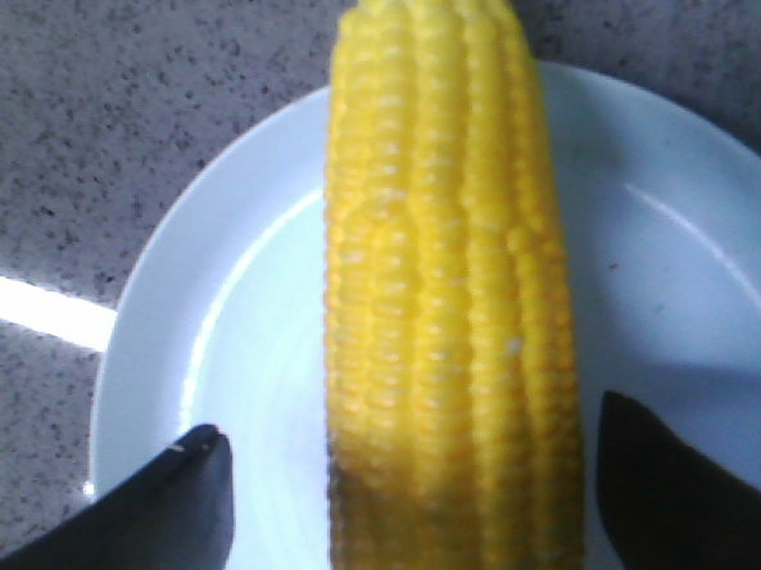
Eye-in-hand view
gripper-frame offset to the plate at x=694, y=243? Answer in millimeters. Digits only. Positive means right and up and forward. 54, 36, 25
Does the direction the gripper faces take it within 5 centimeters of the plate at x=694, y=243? nope
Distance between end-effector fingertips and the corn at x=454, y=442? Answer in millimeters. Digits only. 21
